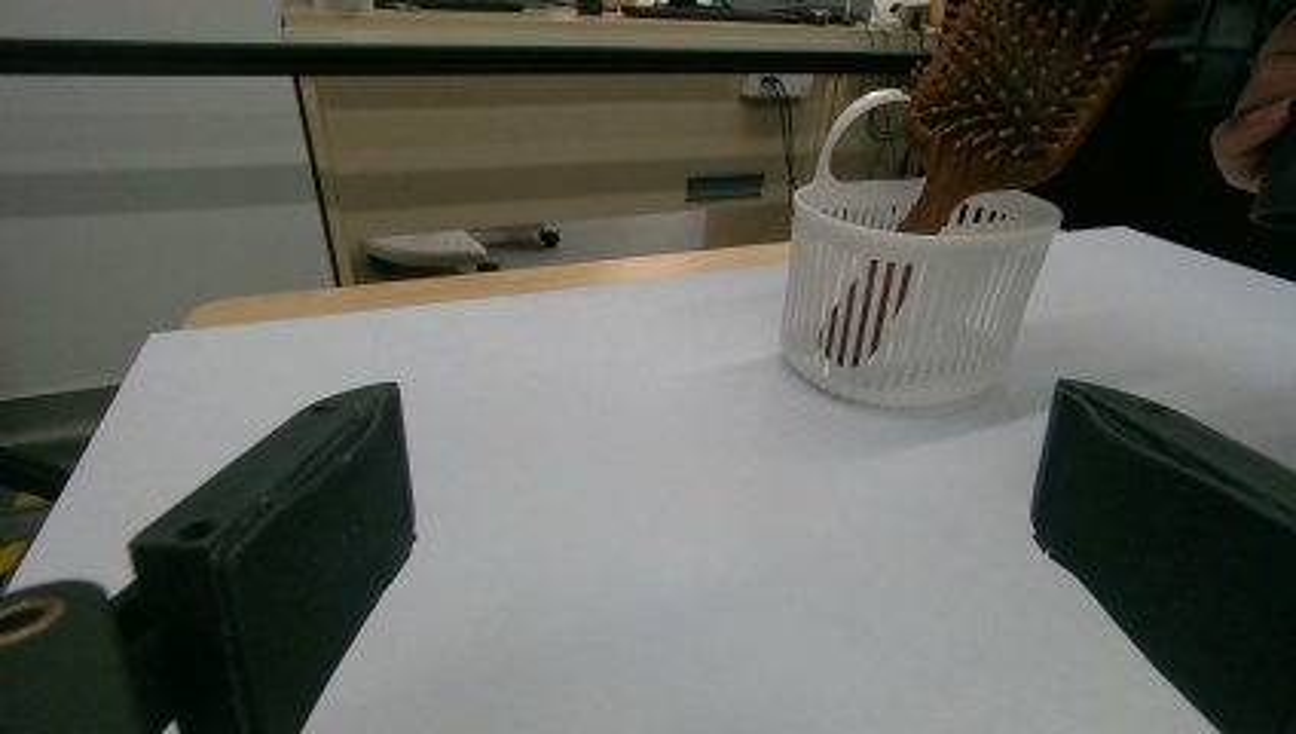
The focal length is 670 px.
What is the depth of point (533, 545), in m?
0.247
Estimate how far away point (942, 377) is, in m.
0.326
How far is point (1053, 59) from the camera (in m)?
0.287
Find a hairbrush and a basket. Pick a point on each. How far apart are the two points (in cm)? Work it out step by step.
Hairbrush: at (1010, 93), depth: about 29.8 cm
Basket: at (915, 289), depth: about 30.0 cm
Gap in the image plane: about 9.8 cm
Depth gap = 30.0 - 29.8 = 0.2 cm
Total distance = sqrt(gap in the image plane^2 + depth gap^2) = sqrt(9.8^2 + 0.2^2) = 9.8 cm
